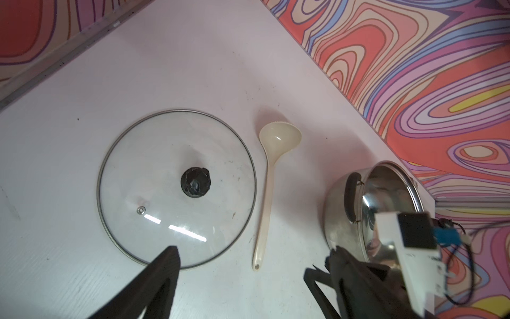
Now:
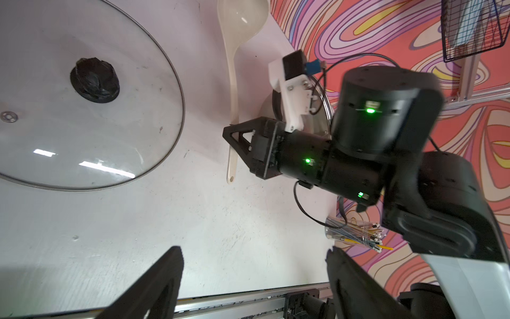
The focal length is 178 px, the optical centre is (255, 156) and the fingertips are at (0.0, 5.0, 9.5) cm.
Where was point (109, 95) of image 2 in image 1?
[202, 194]
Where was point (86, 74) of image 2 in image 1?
[191, 181]
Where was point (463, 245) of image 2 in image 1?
out of view
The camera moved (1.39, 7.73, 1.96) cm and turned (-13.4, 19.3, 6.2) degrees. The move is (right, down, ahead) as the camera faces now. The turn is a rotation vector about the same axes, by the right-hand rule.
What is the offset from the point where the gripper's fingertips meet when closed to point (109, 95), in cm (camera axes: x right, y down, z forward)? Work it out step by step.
Match in image 1: (202, 194)
Lens distortion: small, but non-square pixels can throw off triangulation
Depth ≈ 21.6 cm
Right of the camera ≈ -17.8 cm
Down from the camera ≈ -6.9 cm
From the fingertips = (right, down, depth) - fingertips = (-17.8, -6.9, 21.6) - (0.0, 5.0, 9.5) = (-17.8, -11.9, 12.1) cm
Between the fingers? no
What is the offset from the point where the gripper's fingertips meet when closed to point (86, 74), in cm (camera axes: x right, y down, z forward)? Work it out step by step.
Match in image 1: (191, 181)
Lens distortion: small, but non-square pixels can throw off triangulation
Depth ≈ 19.7 cm
Right of the camera ≈ -18.8 cm
Down from the camera ≈ -8.5 cm
From the fingertips = (right, down, depth) - fingertips = (-18.8, -8.5, 19.7) - (0.0, 5.0, 9.5) = (-18.8, -13.5, 10.2) cm
Between the fingers? no
